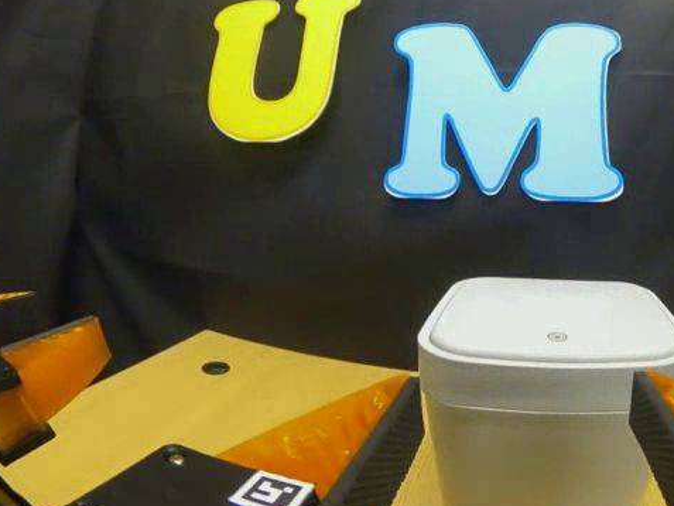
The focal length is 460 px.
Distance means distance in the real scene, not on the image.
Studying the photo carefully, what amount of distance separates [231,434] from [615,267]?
25.08 inches

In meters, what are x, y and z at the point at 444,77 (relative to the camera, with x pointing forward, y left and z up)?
(0.592, -0.143, 0.289)

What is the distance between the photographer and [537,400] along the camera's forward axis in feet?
0.858

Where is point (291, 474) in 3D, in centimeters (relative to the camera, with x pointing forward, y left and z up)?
(10.1, 1.8, -6.2)

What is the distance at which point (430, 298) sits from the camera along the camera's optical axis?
0.713 metres

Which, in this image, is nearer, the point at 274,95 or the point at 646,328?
the point at 646,328

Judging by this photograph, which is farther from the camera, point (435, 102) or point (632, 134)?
point (435, 102)

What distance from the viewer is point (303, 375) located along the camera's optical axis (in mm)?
788

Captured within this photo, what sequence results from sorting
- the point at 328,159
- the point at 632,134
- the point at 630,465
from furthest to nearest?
the point at 328,159
the point at 632,134
the point at 630,465

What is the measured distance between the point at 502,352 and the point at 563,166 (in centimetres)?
39.1

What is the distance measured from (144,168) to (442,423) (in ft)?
2.698

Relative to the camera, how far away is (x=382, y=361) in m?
0.807

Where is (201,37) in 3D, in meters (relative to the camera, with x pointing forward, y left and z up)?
(0.785, 0.315, 0.447)

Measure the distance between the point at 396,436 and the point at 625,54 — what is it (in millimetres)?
641

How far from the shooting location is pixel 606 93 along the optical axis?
49.9 centimetres

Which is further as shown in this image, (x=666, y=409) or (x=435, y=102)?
(x=435, y=102)

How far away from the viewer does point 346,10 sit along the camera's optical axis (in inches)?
25.66

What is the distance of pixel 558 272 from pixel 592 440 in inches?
15.91

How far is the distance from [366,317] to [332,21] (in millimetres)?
567

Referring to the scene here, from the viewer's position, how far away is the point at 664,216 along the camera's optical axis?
0.519 m

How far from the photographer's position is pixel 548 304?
0.350m

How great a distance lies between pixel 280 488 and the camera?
0.284 feet

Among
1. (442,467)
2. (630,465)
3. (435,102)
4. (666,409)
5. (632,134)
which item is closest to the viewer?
(666,409)
